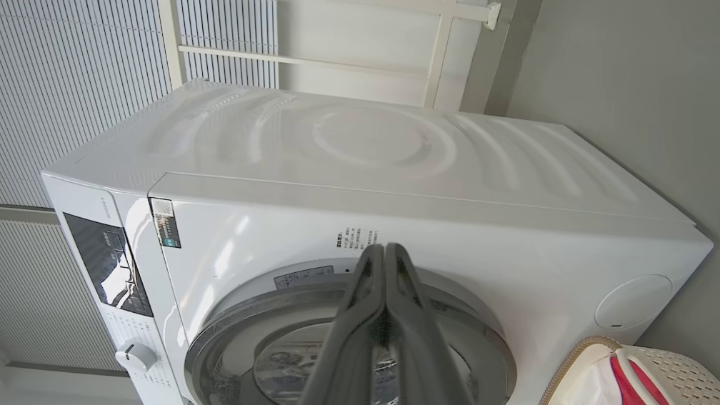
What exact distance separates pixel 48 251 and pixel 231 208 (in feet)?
6.078

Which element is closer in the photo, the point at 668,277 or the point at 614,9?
the point at 668,277

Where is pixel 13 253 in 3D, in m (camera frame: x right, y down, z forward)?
(-1.656, 0.241, 1.659)

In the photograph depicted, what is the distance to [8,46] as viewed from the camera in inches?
48.23

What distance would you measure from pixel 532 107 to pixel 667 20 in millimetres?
438

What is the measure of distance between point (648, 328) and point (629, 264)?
188mm

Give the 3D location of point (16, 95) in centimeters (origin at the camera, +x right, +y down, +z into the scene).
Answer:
(-127.1, -39.7, 131.3)

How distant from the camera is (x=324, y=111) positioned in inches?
27.22

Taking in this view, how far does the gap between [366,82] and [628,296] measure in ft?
3.583

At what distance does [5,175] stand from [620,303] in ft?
6.916

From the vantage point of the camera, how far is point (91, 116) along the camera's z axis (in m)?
1.356

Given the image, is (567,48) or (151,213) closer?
(151,213)

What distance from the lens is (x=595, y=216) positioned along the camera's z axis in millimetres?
455

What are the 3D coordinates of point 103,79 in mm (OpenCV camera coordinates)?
(-920, -440, 1297)

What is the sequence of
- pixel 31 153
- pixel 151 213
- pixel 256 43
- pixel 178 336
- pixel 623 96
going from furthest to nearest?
pixel 31 153 → pixel 256 43 → pixel 623 96 → pixel 178 336 → pixel 151 213

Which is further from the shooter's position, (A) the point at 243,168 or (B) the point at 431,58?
(B) the point at 431,58

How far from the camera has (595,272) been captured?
1.443ft

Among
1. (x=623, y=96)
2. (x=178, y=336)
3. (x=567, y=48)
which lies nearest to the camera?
(x=178, y=336)

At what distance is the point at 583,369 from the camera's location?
0.498 metres

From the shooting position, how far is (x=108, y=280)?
461mm

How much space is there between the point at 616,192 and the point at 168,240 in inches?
25.52

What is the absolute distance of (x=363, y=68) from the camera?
128.4cm

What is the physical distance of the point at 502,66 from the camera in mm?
1116
